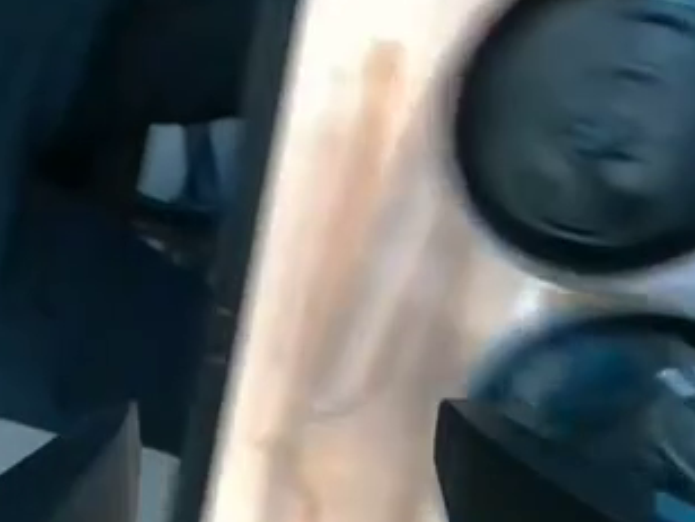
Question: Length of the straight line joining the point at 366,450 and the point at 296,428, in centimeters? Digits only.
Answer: 3.3

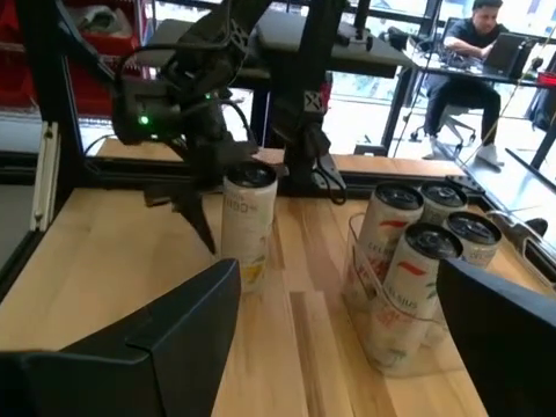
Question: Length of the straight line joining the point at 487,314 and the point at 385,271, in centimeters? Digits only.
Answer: 34.9

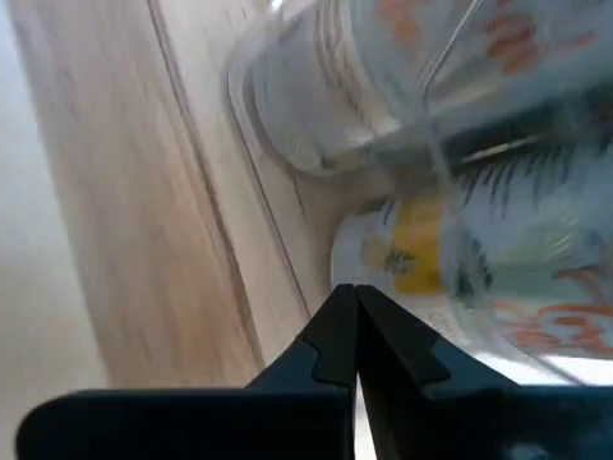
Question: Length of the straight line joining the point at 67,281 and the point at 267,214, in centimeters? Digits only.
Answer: 6.4

